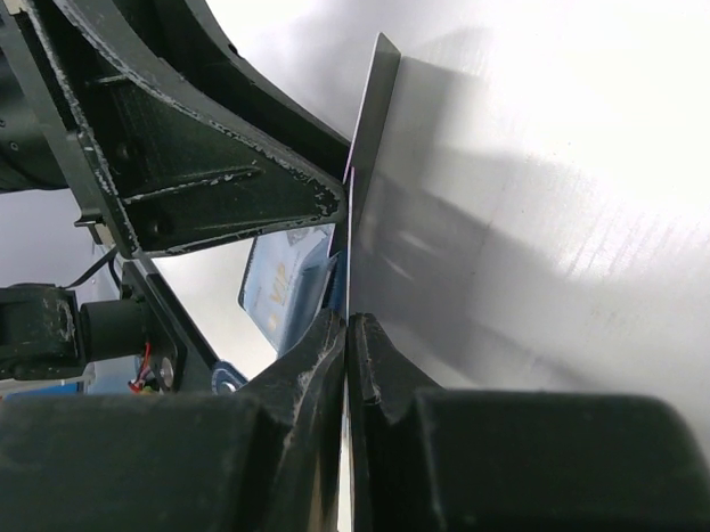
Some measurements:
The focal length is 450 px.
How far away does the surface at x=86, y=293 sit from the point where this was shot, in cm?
55.4

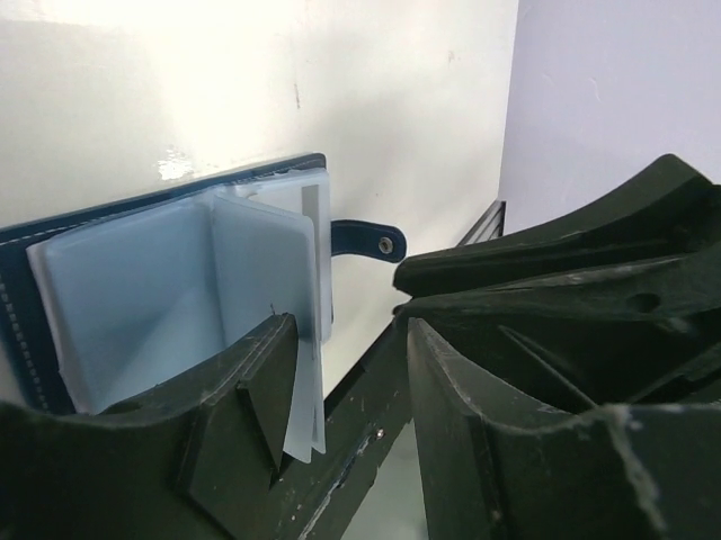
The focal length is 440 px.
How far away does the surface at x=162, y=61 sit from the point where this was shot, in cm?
14.3

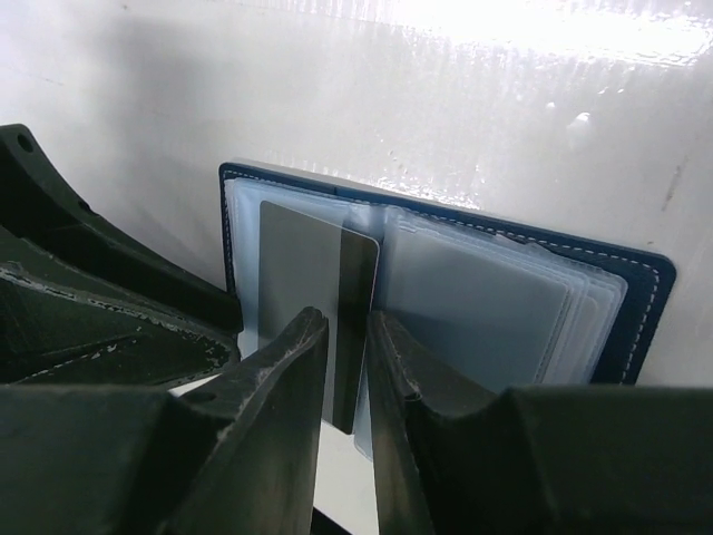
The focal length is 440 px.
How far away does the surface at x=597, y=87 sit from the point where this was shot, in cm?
10.8

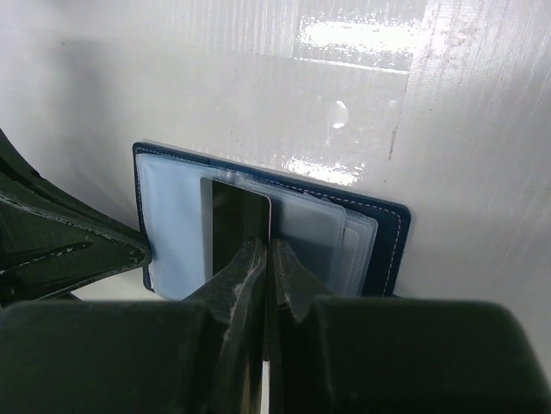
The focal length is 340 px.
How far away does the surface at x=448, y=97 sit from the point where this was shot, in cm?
11.6

